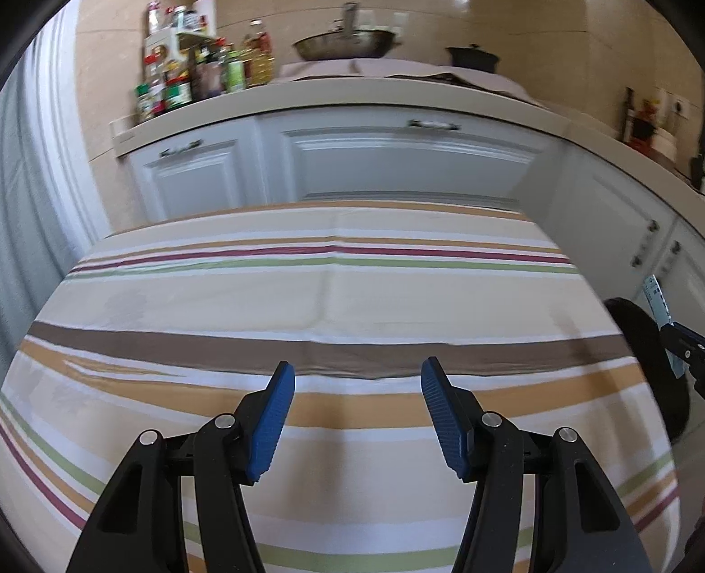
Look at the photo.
**What depth would a depth sensor at the camera report for the striped tablecloth at [353, 302]? (Unit: centimeters) Reply in plain English.**
About 22.5 centimeters.

**Depth of point [300, 274] from the viewer? (Unit: centimeters) Reply in plain English.**
The depth is 25.3 centimeters.

**What's the length of the vector from the striped tablecloth at [353, 302] to point [372, 323]? (Unit: centimeters) Reply in plain English.**
~2.7 centimeters

**Estimate how far point [258, 389] lies from point [230, 326] in the physical scene. (Unit: centimeters) Reply in plain English.**
That's roughly 6.5 centimeters.

**At what distance from the camera does point [258, 389] appear? (Unit: centimeters) Reply in plain English.**
Approximately 16.4 centimeters.

